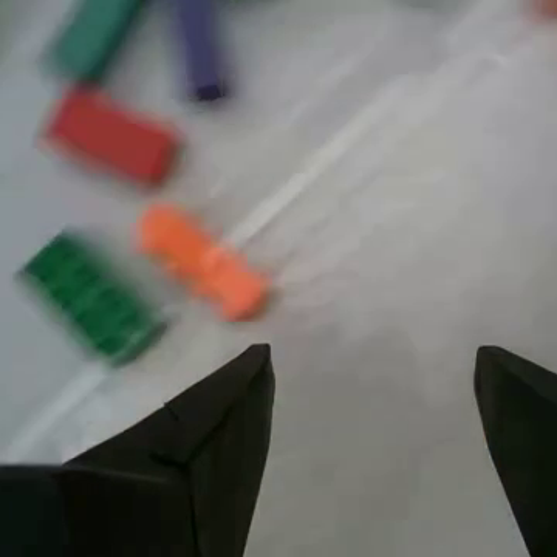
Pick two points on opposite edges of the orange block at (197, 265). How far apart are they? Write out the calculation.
Real span: about 2.4 cm
Endpoints: (184, 283), (218, 241)
Apparent span = sqrt((218 - 184)^2 + (283 - 241)^2) = 54 px
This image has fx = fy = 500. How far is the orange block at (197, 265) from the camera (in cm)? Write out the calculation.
Distance = focal length * real span / apparent span = 500 * 2.4 / 54 = 22.2 cm
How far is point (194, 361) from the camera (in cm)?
25.0
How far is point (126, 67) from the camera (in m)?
0.263
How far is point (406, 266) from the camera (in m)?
0.256
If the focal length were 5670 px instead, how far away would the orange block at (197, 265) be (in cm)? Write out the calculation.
Distance = focal length * real span / apparent span = 5670 * 2.4 / 54 = 252.0 cm
